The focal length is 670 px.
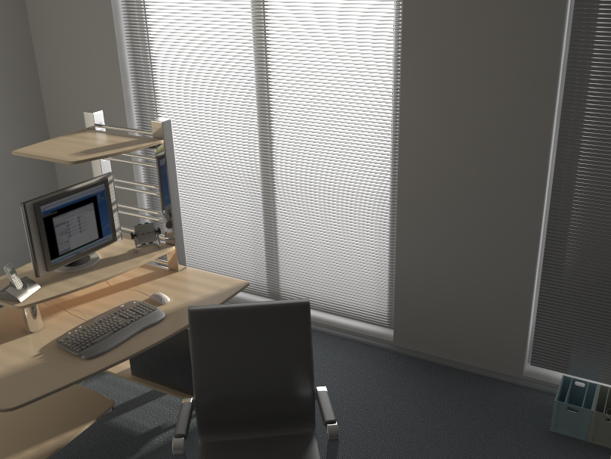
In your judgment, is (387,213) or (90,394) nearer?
(90,394)

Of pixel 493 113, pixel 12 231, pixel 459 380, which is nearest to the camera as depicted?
pixel 493 113

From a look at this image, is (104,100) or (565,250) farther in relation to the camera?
(104,100)

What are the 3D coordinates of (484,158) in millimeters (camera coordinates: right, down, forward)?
(940, -373, 3491)

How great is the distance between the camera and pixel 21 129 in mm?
4853

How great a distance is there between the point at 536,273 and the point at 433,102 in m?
1.10

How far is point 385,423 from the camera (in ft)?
11.7

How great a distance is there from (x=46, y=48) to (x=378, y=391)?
3279 millimetres

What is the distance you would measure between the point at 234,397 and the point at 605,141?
2.14 m

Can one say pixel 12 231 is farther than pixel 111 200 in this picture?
Yes

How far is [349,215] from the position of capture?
4.10m

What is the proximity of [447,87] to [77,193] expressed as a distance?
193 cm

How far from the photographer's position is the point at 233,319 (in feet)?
8.74

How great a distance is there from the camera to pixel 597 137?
3.24 m

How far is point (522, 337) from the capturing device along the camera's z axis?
148 inches

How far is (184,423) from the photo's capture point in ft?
8.04

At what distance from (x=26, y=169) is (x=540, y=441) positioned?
3900 mm

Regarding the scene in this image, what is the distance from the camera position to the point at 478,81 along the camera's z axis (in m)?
3.36

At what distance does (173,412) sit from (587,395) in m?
2.25

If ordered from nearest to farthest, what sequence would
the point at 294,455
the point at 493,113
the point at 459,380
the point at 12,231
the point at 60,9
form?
the point at 294,455, the point at 493,113, the point at 459,380, the point at 60,9, the point at 12,231

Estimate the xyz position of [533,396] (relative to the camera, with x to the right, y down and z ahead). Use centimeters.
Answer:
(128, 94, 374)

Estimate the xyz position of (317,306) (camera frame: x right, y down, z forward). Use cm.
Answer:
(8, 52, 449)

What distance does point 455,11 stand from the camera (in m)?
3.30
